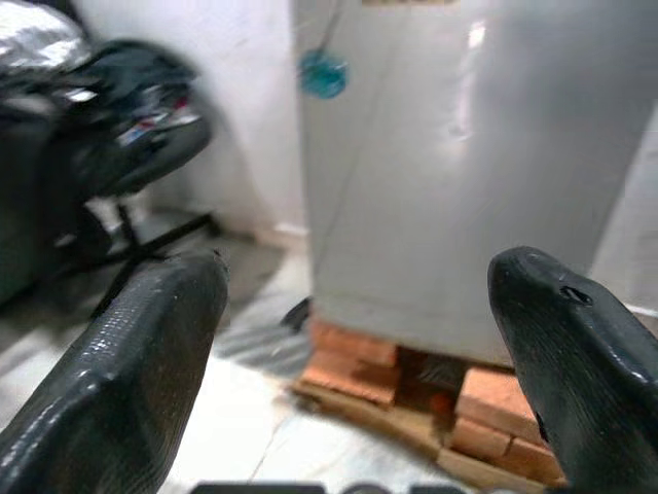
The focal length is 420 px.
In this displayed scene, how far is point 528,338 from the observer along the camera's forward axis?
0.266ft

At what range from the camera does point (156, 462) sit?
0.218 feet

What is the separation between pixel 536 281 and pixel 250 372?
1051mm

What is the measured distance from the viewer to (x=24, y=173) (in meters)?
0.86

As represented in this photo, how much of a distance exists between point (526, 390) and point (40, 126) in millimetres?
1047

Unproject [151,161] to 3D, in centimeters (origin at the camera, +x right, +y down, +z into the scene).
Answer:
(-45.0, -21.2, 103.2)

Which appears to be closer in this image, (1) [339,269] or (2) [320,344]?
(1) [339,269]

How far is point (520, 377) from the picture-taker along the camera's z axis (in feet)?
0.28

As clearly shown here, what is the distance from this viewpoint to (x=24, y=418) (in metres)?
0.05

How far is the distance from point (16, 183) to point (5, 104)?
0.16 metres

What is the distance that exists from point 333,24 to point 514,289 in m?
0.59

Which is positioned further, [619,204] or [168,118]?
[168,118]

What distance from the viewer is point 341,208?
2.520ft

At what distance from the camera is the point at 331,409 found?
36.97 inches

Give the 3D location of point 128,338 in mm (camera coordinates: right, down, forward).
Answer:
(-30, 14, 61)

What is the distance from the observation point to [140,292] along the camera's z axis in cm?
7.0

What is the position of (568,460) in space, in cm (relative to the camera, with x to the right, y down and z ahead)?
(4.0, 3.7, 7.1)

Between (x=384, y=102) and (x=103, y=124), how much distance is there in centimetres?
69.7

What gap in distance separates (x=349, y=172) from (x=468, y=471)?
61.8cm

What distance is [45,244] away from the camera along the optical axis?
908 mm

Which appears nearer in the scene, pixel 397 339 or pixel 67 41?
pixel 397 339

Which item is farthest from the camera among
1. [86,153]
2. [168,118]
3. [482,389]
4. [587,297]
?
[168,118]

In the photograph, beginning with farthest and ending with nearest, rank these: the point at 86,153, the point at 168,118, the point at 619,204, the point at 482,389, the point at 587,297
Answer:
the point at 168,118
the point at 86,153
the point at 482,389
the point at 619,204
the point at 587,297
